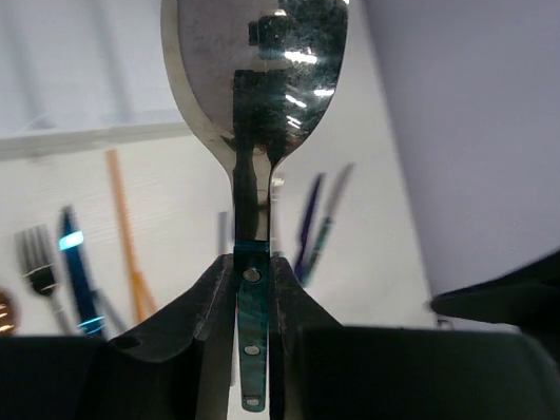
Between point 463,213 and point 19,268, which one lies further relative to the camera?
point 463,213

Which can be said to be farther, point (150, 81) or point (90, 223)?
point (150, 81)

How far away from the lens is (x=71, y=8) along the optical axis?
0.360 metres

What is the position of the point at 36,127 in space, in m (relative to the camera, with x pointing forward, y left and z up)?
(0.328, 0.199, 0.068)

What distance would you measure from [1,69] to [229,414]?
38.7 centimetres

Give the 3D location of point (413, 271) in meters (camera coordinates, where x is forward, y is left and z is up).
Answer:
(0.747, -0.241, -0.111)

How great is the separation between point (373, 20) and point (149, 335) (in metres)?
0.790

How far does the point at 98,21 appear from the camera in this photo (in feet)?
1.236

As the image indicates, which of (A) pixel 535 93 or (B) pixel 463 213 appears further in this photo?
(B) pixel 463 213

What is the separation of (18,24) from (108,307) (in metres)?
0.247

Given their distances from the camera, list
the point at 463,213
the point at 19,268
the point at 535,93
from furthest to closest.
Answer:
the point at 463,213 > the point at 535,93 > the point at 19,268

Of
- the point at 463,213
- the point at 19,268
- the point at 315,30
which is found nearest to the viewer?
the point at 315,30

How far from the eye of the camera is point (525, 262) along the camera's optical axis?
741mm

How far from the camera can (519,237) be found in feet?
2.421

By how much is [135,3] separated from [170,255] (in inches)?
9.97

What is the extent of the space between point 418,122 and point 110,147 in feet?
2.017

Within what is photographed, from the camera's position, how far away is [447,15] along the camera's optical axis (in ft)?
2.391

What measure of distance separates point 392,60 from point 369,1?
120mm

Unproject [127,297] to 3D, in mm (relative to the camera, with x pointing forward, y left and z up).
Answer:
(370, 140, -80)

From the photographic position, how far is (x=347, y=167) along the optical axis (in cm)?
63.9

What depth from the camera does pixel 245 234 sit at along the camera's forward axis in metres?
0.122

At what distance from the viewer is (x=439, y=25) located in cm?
74.2

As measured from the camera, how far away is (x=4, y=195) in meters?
0.310
